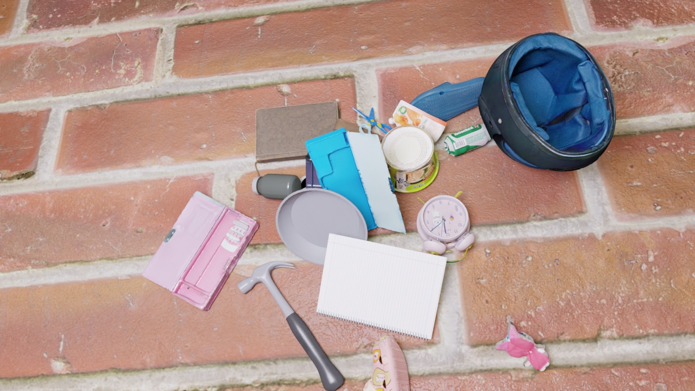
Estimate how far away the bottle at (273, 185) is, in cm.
116.5
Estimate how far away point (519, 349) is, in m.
0.96
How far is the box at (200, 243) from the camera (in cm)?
114.0
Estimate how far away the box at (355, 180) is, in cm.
105.8
